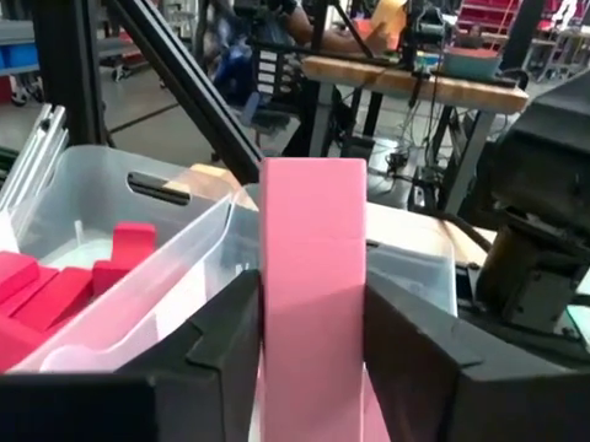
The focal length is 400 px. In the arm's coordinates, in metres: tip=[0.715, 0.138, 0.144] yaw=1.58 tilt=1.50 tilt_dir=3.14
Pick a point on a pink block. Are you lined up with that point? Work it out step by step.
Pink block: pixel (315, 257)
Spot straight below the gripper: (309, 290)
Error right in the picture ~ -0.002 m
Error up in the picture ~ -0.009 m (measured in the arm's xy plane; from this camera angle, the point appears above the landing spot)
Picture right, in the arm's axes = (cos(yaw), sin(yaw)) = (cos(1.58), sin(1.58)) = (-0.009, 1.000)
Picture up, in the arm's axes = (-sin(yaw), cos(yaw)) = (-1.000, -0.009)
Move = error right * picture right + error up * picture up = -0.002 * (-0.009, 1.000) + (-0.009) * (-1.000, -0.009) = (0.009, -0.002) m
New position = tip + move = (0.715, 0.138) + (0.009, -0.002) = (0.724, 0.136) m
Distance to move = sqrt(0.009**2 + (-0.002)**2) = 0.009 m
Lined up (within 0.02 m)? 0.009 < 0.02, so yes
